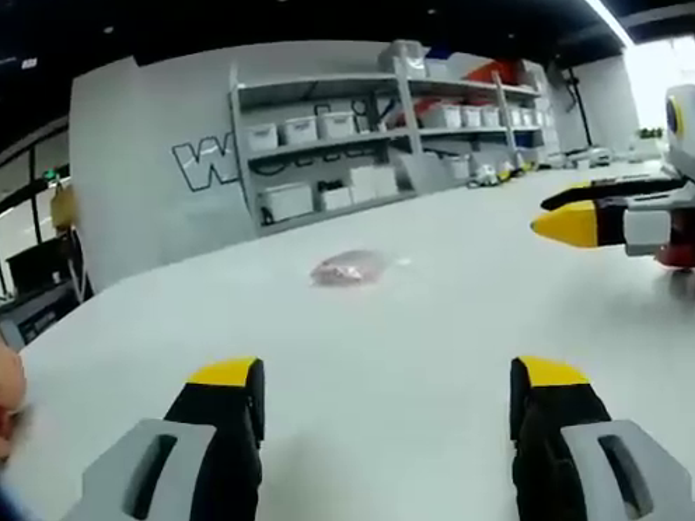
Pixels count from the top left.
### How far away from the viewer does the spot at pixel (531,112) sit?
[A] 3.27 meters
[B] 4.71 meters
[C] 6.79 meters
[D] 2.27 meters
[A]

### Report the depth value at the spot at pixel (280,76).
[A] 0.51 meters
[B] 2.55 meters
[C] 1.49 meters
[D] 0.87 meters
[B]

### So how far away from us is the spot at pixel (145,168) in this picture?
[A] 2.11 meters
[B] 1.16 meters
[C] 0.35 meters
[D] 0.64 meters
[A]

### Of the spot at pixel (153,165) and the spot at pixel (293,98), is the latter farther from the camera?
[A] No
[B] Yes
[B]

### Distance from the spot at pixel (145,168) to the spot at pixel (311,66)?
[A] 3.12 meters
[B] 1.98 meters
[B]

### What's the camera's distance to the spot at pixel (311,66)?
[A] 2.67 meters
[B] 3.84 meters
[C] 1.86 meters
[A]

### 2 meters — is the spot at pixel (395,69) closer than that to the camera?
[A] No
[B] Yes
[A]

